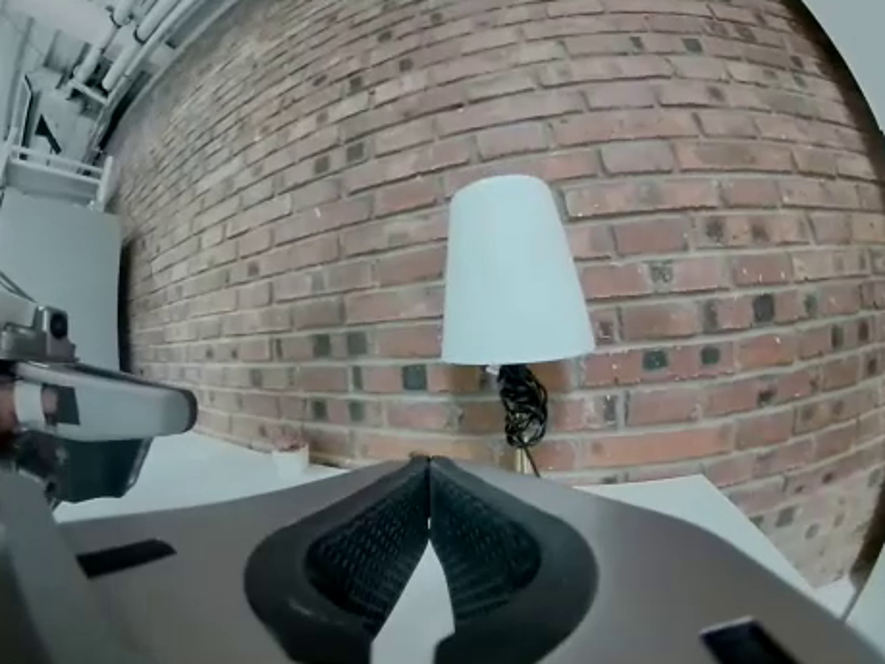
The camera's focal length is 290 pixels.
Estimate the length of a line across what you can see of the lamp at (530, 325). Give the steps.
Real span ~ 13.4 cm
Edges: (444, 325), (589, 325)
Span in the image = 589 - 444 = 145 px
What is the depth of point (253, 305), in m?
0.58
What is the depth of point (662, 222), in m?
0.33
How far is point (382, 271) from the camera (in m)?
0.47
